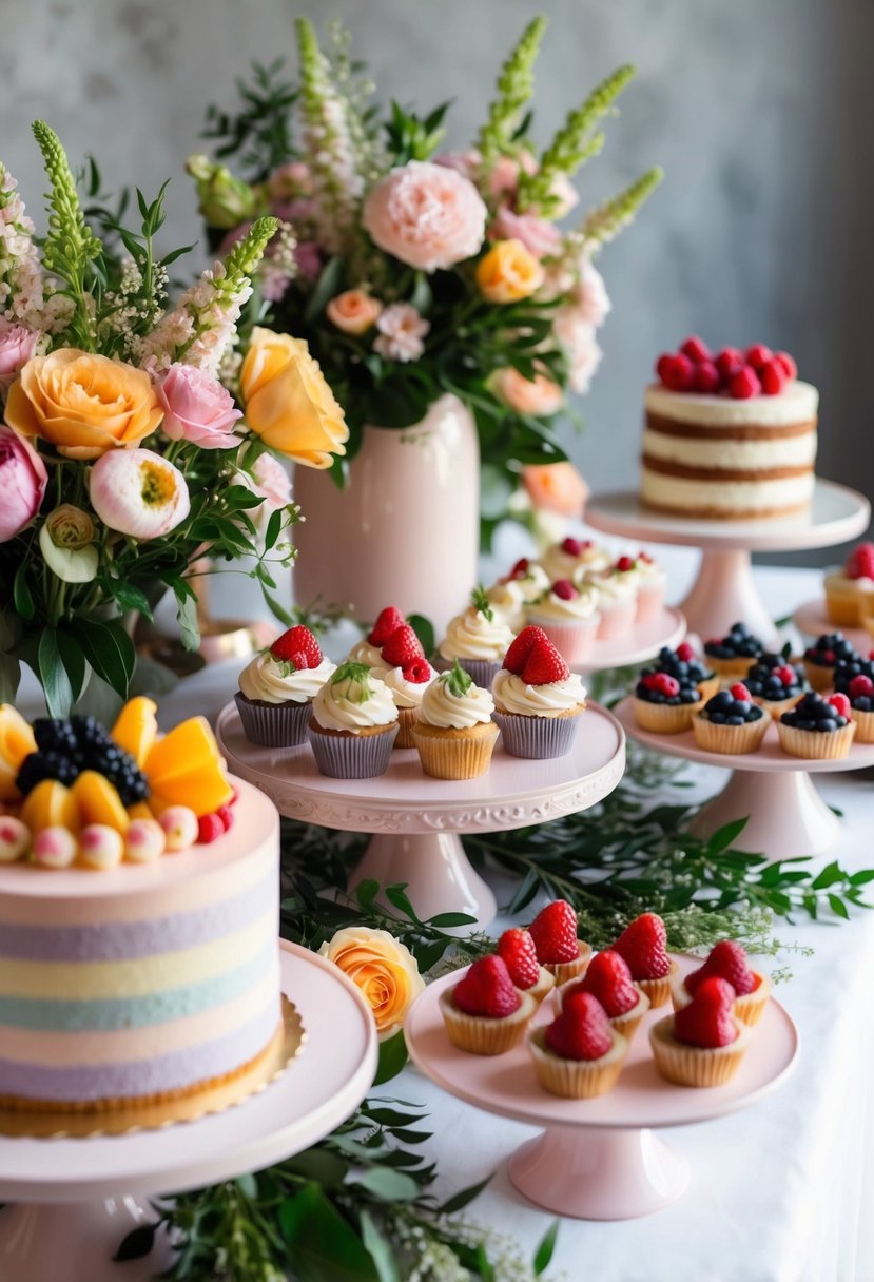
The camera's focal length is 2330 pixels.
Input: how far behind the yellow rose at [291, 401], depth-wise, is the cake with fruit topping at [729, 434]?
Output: Approx. 0.58m.
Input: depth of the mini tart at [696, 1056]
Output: Approx. 1.22m.
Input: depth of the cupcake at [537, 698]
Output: Approx. 1.49m.
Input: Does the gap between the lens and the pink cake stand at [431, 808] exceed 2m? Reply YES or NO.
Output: NO.
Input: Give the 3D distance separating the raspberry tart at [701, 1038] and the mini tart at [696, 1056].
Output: Approx. 0.01m.
